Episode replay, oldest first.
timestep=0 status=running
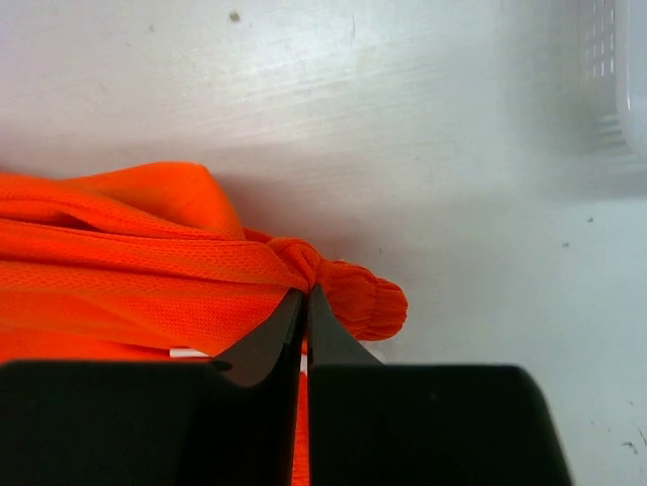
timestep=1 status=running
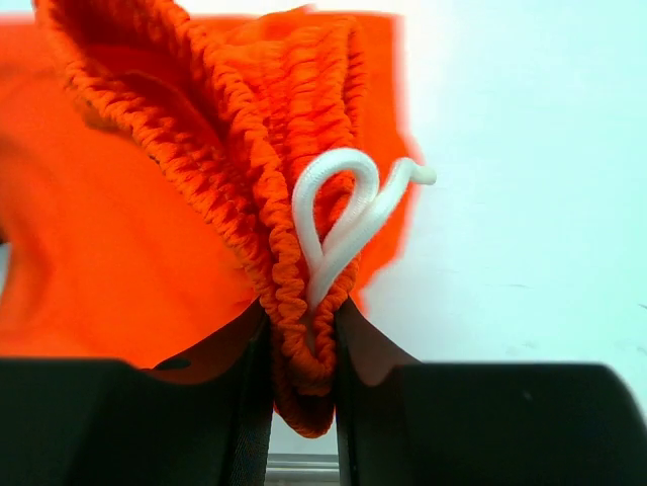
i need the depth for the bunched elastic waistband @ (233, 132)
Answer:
About 13 cm
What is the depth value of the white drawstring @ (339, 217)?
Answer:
About 13 cm
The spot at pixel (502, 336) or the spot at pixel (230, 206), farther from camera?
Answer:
The spot at pixel (502, 336)
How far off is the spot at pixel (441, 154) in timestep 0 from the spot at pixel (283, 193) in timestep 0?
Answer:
About 11 cm
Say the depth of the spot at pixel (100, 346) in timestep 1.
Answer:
About 30 cm
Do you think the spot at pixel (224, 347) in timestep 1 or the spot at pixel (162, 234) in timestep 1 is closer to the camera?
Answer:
The spot at pixel (224, 347) in timestep 1
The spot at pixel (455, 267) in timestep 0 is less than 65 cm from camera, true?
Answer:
Yes
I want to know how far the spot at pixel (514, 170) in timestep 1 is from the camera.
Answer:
About 29 cm
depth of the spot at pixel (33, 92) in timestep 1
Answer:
About 26 cm
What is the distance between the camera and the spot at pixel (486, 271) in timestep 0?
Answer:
About 28 cm
